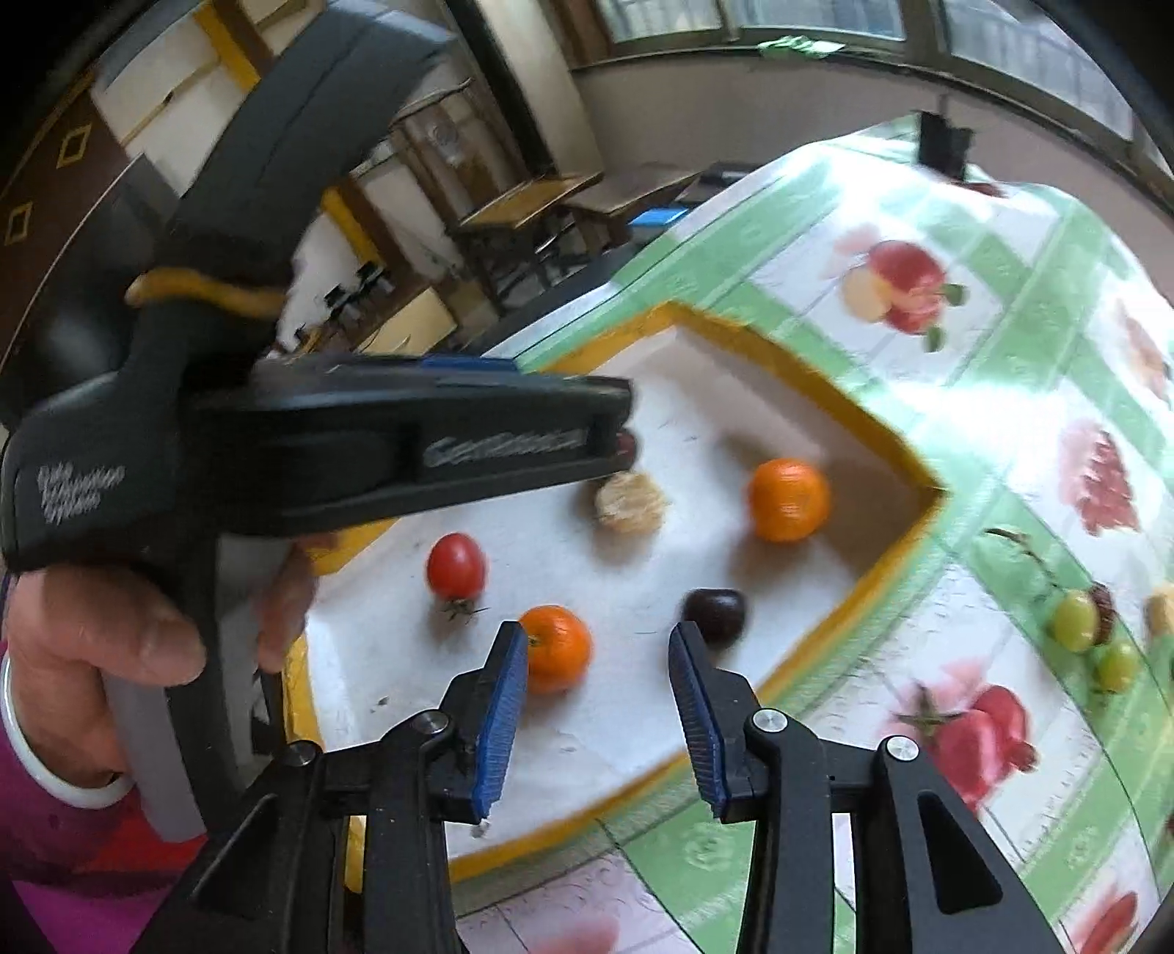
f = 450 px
Point to the peeled fruit, then give the depth in centimeters.
Answer:
column 630, row 501, 20.5 centimeters
At which pixel can you see the dark fruit, and how far away, in centimeters?
Answer:
column 715, row 616, 16.6 centimeters
